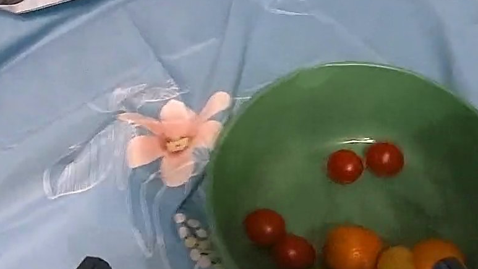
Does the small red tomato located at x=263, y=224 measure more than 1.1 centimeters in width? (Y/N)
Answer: Y
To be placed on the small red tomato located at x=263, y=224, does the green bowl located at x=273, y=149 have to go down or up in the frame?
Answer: down
